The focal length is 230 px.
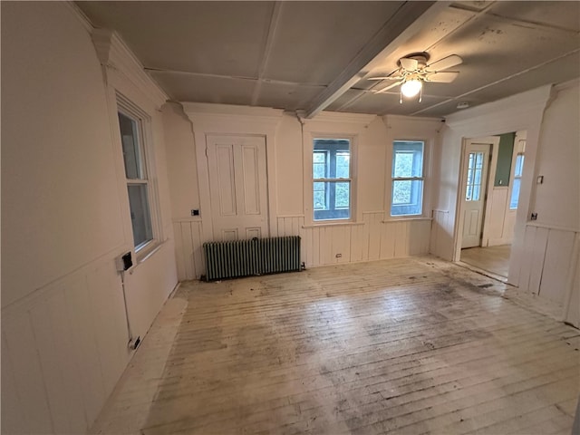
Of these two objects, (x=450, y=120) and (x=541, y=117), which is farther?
(x=450, y=120)

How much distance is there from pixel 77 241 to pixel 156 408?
1189 mm

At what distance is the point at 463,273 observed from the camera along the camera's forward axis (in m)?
3.66

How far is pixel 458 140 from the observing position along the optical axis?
3.93 m

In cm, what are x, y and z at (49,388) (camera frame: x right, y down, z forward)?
(-115, 82, 112)

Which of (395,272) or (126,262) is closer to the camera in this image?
(126,262)

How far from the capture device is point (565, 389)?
5.32ft

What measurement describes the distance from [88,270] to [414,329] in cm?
275

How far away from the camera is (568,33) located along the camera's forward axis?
1.72 meters

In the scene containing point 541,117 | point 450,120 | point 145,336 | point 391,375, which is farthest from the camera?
point 450,120

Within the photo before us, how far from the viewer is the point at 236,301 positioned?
291 cm

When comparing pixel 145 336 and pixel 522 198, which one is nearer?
pixel 145 336

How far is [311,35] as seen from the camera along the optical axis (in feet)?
5.72

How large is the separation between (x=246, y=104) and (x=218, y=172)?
1047mm

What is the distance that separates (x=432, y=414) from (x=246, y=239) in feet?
9.43

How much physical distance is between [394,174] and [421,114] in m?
1.05

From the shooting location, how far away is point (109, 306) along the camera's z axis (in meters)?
1.66

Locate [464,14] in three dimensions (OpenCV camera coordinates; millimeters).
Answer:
(1125, -1312, 1499)

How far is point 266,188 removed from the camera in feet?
12.0

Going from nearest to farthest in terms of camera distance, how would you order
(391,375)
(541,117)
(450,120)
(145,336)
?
(391,375) → (145,336) → (541,117) → (450,120)

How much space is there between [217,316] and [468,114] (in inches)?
183

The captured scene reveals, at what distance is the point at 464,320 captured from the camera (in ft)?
8.00

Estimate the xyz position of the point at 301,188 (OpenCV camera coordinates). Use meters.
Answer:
(0.19, -0.48, 3.81)
